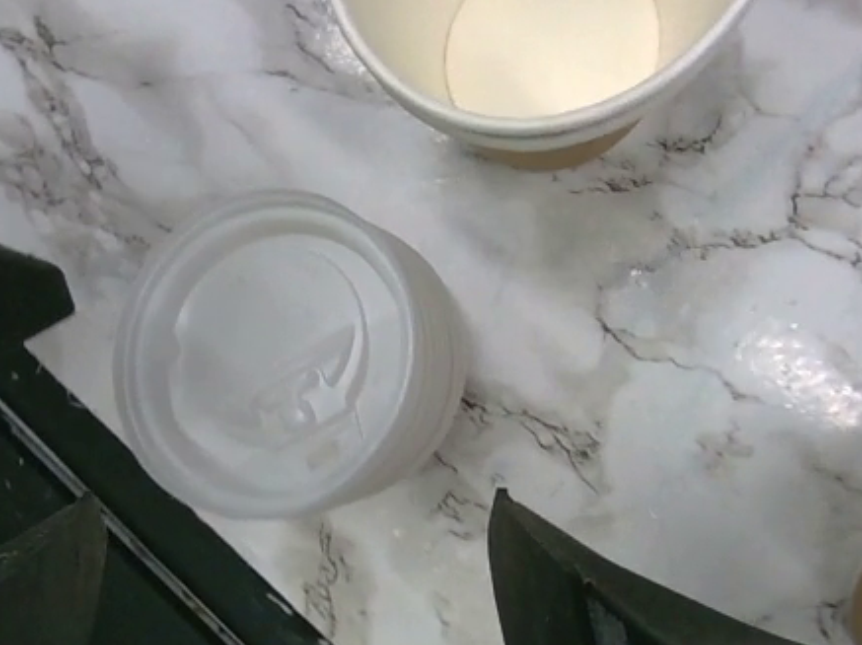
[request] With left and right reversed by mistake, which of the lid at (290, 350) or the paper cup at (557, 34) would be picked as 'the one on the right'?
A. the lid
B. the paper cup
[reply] A. the lid
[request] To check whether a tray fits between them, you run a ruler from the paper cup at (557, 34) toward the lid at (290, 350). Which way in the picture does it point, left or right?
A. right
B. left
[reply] B. left
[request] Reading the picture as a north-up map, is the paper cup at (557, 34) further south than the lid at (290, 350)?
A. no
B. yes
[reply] A. no
